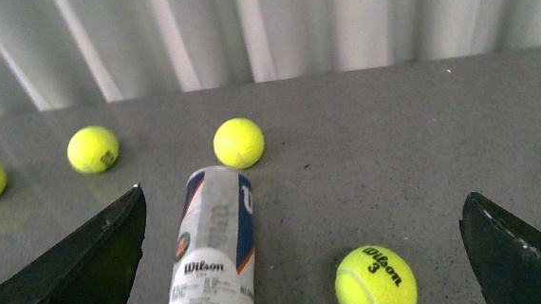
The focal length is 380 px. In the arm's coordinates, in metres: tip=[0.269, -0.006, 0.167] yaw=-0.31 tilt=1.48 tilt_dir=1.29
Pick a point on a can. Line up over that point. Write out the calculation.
Can: pixel (214, 255)
Going straight down, the gripper lands: below the picture
Offset right in the picture ≈ -0.100 m
Offset up in the picture ≈ 0.129 m
Picture right, in the arm's axes = (cos(yaw), sin(yaw)) = (cos(-0.31), sin(-0.31)) = (0.952, -0.305)
Picture up, in the arm's axes = (-sin(yaw), cos(yaw)) = (0.305, 0.952)
Move = offset right * picture right + offset up * picture up = -0.100 * (0.952, -0.305) + 0.129 * (0.305, 0.952) = (-0.056, 0.153) m
Target = tip + move = (0.269, -0.006) + (-0.056, 0.153) = (0.213, 0.147) m
Distance to move = sqrt((-0.056)^2 + 0.153^2) = 0.163 m
Already lined up (within 0.02 m)? 0.163 >= 0.02, so no
